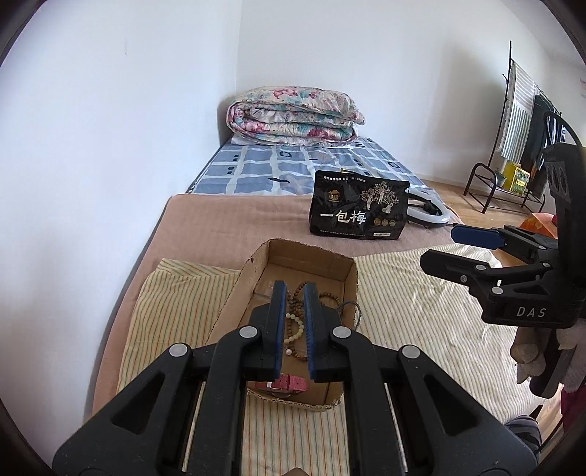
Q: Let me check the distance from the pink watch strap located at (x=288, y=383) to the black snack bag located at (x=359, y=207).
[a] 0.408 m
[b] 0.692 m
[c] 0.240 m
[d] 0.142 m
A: a
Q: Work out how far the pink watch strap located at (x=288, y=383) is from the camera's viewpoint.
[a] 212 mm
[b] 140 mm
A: a
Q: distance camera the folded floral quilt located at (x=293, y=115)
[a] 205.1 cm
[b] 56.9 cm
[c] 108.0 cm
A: c
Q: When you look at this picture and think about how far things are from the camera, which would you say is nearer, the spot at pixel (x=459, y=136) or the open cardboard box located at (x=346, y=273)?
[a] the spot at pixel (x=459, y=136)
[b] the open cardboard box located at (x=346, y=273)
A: b
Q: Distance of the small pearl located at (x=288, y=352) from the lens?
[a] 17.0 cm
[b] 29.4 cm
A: b
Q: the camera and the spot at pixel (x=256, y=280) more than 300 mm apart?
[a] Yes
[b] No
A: a
